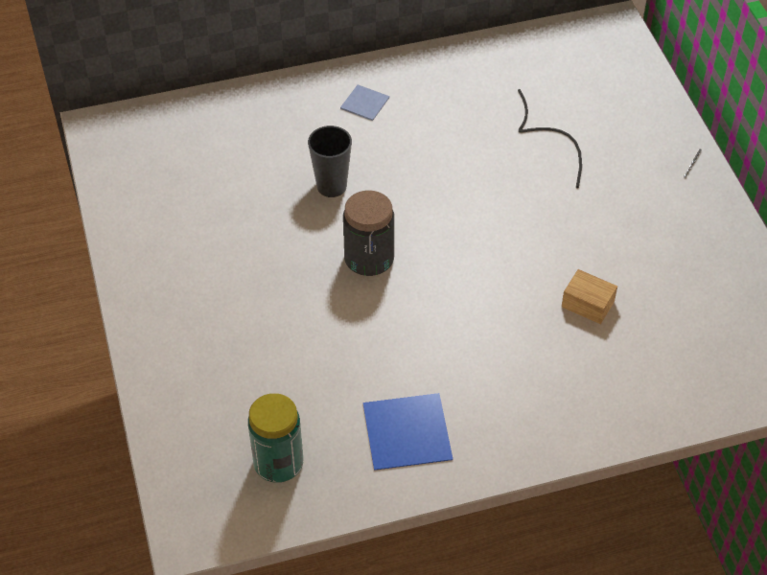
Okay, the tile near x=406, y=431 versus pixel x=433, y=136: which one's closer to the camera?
The tile near x=406, y=431

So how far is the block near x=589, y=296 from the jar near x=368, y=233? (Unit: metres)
About 0.33 meters

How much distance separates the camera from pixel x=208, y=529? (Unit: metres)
About 1.85 meters

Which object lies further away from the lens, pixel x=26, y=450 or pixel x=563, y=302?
Pixel x=26, y=450

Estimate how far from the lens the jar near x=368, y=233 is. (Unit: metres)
About 2.03 meters

